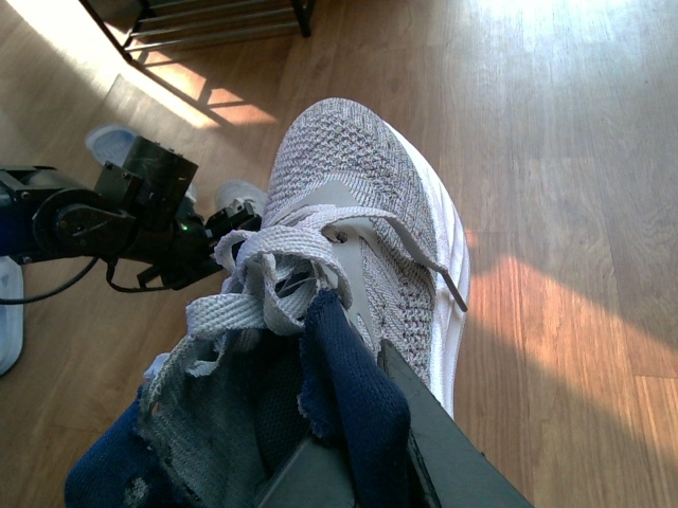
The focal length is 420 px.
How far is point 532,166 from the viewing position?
636mm

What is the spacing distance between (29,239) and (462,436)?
37.8 centimetres

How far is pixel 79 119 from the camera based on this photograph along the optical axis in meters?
0.995

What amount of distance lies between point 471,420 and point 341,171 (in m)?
0.434

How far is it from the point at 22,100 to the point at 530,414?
134.1cm

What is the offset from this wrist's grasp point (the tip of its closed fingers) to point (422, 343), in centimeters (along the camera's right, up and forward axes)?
(1.8, -0.4, 3.2)

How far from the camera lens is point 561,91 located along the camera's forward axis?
2.262ft

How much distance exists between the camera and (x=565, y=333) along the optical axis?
0.523m

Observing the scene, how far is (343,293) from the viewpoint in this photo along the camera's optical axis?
10.2 cm

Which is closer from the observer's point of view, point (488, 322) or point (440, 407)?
point (440, 407)

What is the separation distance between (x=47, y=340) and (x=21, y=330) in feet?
0.187

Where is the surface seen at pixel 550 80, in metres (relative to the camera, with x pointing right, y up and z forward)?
(0.356, 0.301, 0.706)

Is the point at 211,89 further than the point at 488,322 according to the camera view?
Yes

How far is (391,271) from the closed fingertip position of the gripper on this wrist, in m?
0.041

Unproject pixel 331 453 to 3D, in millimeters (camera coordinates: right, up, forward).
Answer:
(-1, -29, 62)

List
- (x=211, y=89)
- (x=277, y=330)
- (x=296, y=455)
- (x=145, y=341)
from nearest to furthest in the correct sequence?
(x=296, y=455) → (x=277, y=330) → (x=145, y=341) → (x=211, y=89)

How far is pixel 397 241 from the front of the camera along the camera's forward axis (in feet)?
0.470

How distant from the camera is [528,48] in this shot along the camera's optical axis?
759mm

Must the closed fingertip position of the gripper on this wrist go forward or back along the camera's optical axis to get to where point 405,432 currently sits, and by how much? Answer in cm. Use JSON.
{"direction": "back", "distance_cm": 3.7}

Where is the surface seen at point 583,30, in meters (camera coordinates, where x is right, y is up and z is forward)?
(0.438, 0.412, 0.751)

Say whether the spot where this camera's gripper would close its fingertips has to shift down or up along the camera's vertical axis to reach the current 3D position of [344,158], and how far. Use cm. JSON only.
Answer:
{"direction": "up", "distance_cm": 6.4}

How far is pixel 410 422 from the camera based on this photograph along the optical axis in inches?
2.58

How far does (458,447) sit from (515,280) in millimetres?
547

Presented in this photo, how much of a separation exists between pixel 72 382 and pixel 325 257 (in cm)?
73.2

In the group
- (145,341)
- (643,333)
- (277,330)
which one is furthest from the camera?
(145,341)

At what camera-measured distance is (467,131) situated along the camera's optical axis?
69.2 centimetres

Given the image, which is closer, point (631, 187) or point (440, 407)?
point (440, 407)
